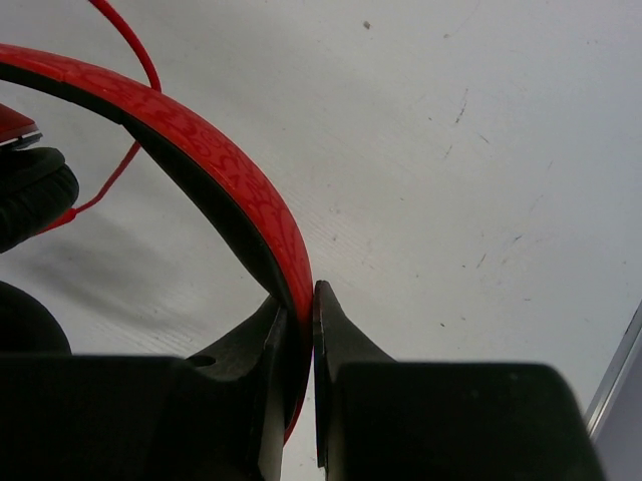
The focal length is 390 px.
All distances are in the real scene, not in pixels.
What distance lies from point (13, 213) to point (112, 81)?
0.167ft

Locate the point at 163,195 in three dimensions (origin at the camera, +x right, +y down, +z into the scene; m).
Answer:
(-0.120, -0.038, 0.297)

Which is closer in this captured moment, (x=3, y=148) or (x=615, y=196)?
(x=3, y=148)

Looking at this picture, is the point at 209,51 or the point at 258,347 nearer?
the point at 258,347

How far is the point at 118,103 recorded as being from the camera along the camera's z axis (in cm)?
9.7

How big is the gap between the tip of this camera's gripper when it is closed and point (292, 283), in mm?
38

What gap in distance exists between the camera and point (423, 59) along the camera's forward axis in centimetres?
34.0

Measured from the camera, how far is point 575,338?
1.276 feet

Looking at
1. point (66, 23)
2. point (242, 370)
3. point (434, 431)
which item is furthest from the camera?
point (66, 23)

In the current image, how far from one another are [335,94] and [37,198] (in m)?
0.251

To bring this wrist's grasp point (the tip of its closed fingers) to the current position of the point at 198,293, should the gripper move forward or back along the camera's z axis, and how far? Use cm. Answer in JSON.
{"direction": "forward", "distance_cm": 15.7}

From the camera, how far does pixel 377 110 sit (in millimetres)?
332

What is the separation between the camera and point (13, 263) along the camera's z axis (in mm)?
276

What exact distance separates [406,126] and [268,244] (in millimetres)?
269

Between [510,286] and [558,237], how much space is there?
0.070 m

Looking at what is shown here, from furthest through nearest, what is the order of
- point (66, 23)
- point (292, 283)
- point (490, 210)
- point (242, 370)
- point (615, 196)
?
point (615, 196), point (490, 210), point (66, 23), point (292, 283), point (242, 370)

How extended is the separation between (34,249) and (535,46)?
0.457 meters

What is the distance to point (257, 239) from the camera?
0.349 ft

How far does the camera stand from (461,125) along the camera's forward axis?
351mm

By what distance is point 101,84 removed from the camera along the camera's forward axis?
0.099 metres

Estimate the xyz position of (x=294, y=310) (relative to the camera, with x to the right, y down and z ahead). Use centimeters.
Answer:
(-0.8, 1.8, 11.3)

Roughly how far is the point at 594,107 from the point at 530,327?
0.225 metres

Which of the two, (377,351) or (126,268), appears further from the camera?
(126,268)

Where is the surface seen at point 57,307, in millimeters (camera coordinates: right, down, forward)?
(-193, 44, 284)

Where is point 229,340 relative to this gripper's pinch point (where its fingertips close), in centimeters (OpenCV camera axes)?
(-1.6, 0.6, -5.4)

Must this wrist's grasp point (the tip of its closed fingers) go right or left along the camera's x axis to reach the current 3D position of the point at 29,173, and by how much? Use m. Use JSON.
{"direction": "left", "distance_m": 0.085}

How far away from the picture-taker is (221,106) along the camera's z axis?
30.4 cm
